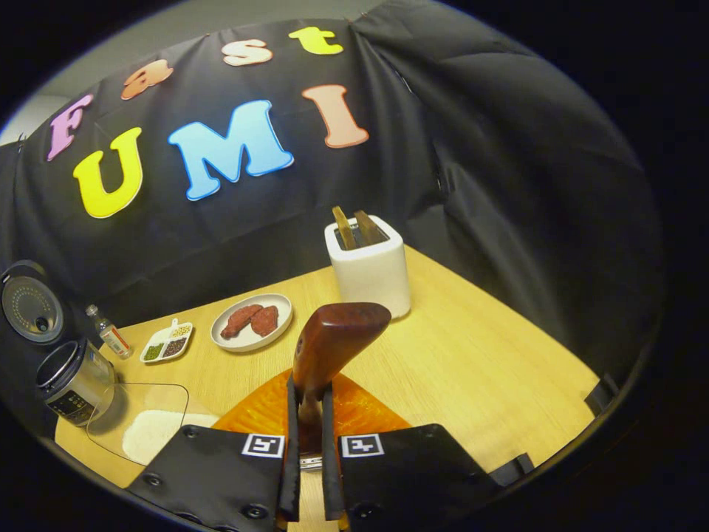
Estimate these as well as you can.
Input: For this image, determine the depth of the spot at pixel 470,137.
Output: Depth: 615 millimeters.
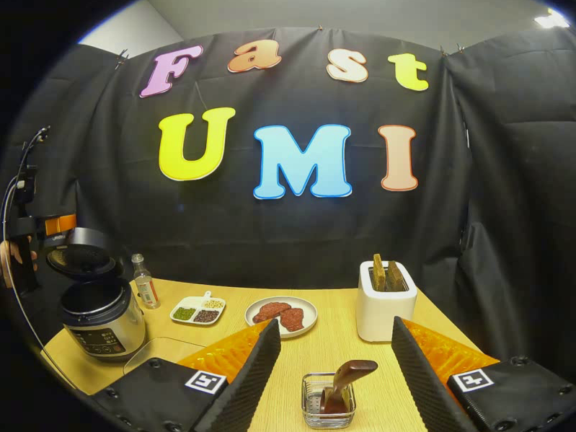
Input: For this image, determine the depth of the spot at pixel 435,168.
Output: Depth: 867 millimeters.
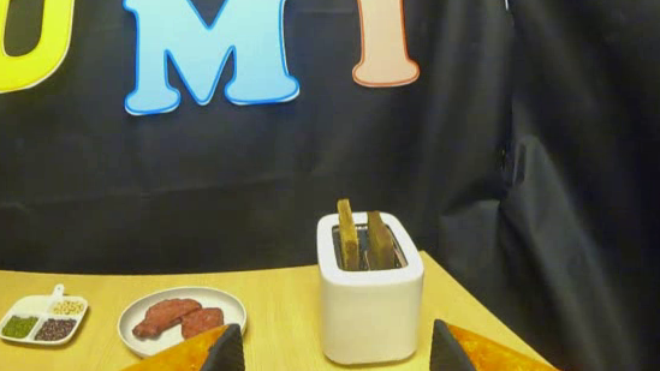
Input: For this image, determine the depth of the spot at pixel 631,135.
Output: Depth: 587 millimeters.
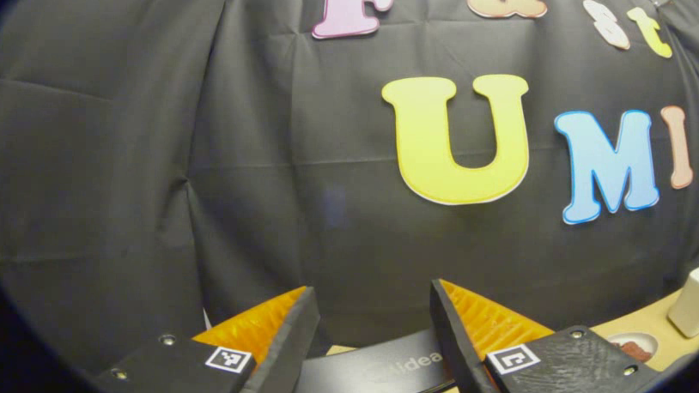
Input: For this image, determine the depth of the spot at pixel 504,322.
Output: Depth: 104 millimeters.
